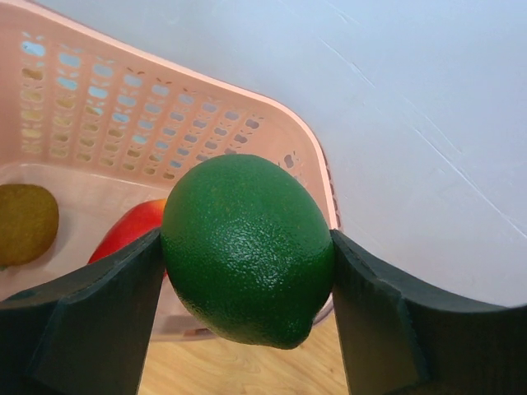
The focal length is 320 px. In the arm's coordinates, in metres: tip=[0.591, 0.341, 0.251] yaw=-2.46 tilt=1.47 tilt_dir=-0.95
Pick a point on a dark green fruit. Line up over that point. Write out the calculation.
Dark green fruit: at (247, 247)
Spot straight below the gripper: (247, 237)
Offset right in the image ≈ -0.018 m
Offset up in the image ≈ -0.022 m
Image right, in the arm's axes = (cos(yaw), sin(yaw)) = (cos(-2.46), sin(-2.46)) = (-0.777, -0.630)
Image up, in the arm's axes = (-sin(yaw), cos(yaw)) = (0.630, -0.777)
Move = offset right · image right + offset up · image up = -0.018 · (-0.777, -0.630) + (-0.022) · (0.630, -0.777) = (0.000, 0.028) m
Goal = tip + move = (0.591, 0.341) + (0.000, 0.028) = (0.591, 0.369) m
Length of the move = √(0.000² + 0.028²) = 0.028 m
Lined up already (within 0.02 m)? 0.028 ≥ 0.02, so no
